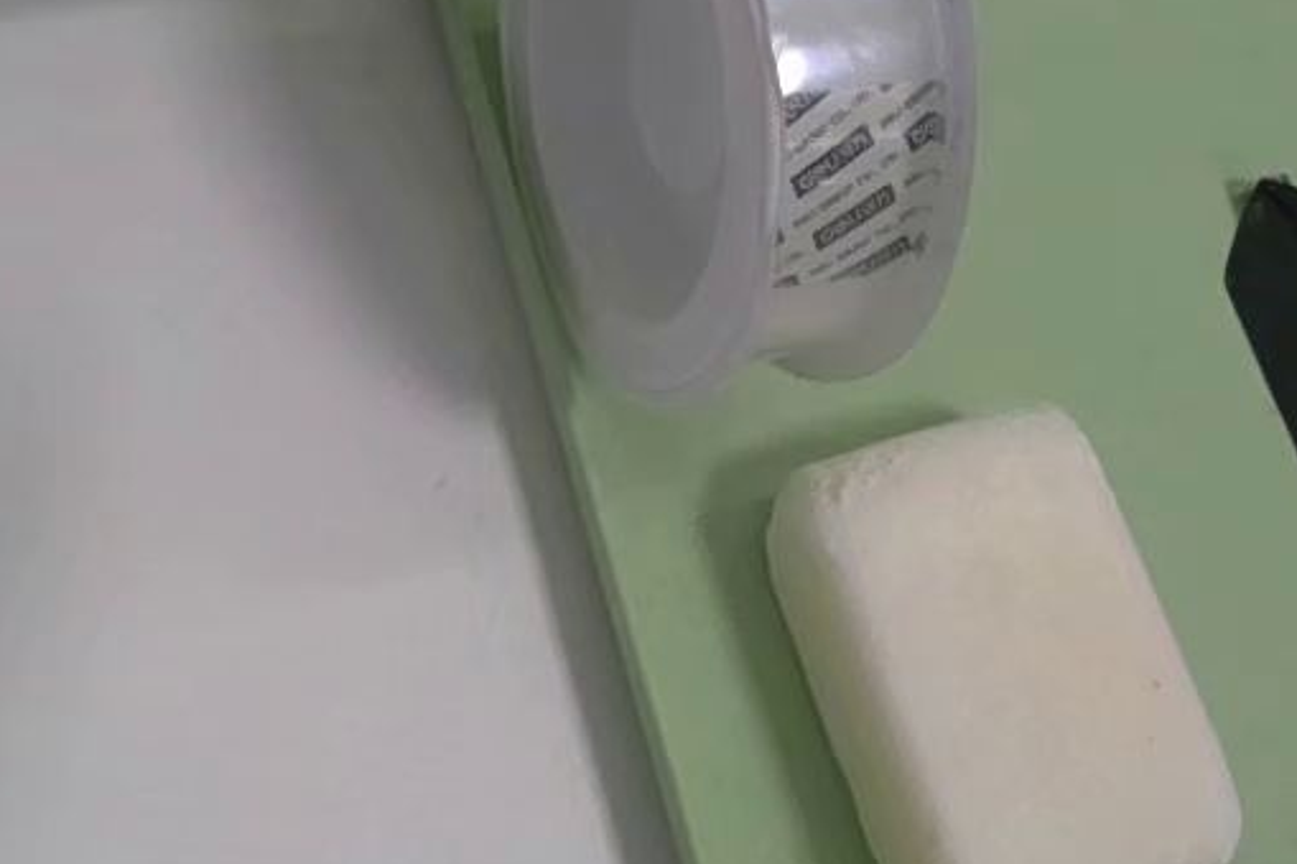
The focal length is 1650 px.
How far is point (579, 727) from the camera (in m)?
0.289
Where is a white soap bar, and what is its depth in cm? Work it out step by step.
Pixel: (1025, 742)
Endpoints: (832, 740), (1163, 612)
Span in pixels = √((1163 − 832)² + (740 − 612)²) = 355 px
True span ≈ 6.3 cm
Distance from the camera = focal length × true span ÷ span in pixels = 1650 × 6.3 ÷ 355 = 29.3 cm
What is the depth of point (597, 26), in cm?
27.8
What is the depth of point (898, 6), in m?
0.236
